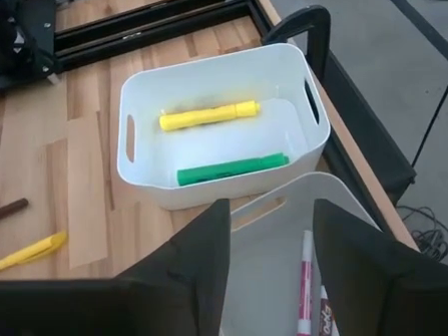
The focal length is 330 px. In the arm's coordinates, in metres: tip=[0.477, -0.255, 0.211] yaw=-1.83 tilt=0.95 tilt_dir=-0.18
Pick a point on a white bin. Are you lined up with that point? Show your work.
White bin: at (216, 126)
Where the gripper would land, going straight down: (284, 309)
Gap right in the picture ≈ -0.068 m
Gap up in the picture ≈ 0.205 m
Picture right, in the arm's axes = (cos(yaw), sin(yaw)) = (cos(-1.83), sin(-1.83)) = (-0.256, -0.967)
Picture up, in the arm's axes = (-sin(yaw), cos(yaw)) = (0.967, -0.256)
Move = gap right × picture right + gap up × picture up = -0.068 × (-0.256, -0.967) + 0.205 × (0.967, -0.256) = (0.216, 0.013) m
Goal = tip + move = (0.477, -0.255) + (0.216, 0.013) = (0.693, -0.242) m
Distance to move = √(0.216² + 0.013²) = 0.216 m
Lined up (within 0.02 m)? 0.216 ≥ 0.02, so no
